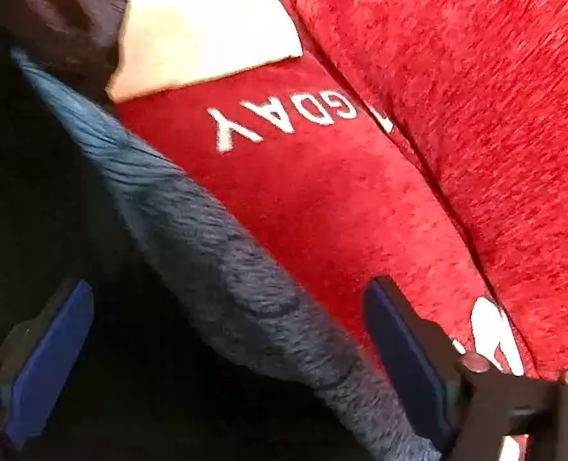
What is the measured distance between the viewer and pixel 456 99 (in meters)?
0.231

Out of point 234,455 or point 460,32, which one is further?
point 460,32

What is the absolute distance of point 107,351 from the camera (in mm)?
133

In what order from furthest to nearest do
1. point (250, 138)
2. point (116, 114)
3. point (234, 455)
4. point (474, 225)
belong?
point (474, 225) > point (250, 138) > point (116, 114) > point (234, 455)

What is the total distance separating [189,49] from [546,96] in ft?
0.740

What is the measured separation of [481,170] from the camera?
23.5 centimetres

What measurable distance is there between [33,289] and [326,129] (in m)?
0.201

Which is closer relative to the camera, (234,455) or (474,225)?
(234,455)

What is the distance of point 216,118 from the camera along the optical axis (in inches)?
8.59

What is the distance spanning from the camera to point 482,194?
0.793ft

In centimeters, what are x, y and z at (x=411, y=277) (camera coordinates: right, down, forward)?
(7.7, 2.9, 23.0)

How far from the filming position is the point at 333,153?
0.247m

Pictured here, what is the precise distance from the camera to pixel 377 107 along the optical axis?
0.937 feet

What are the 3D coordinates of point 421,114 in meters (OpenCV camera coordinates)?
(0.099, -0.079, 0.260)

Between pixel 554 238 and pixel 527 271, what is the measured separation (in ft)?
0.108

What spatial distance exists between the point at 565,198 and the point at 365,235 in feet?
0.417

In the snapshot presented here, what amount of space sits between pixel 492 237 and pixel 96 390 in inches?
9.73

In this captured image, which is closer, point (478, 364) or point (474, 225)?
point (478, 364)

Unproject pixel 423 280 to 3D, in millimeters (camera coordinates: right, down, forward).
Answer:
(86, 32, 234)

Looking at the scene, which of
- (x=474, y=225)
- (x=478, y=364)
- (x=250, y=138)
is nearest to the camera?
(x=478, y=364)

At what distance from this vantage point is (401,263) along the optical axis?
0.231 meters

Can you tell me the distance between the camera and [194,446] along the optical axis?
0.431 feet
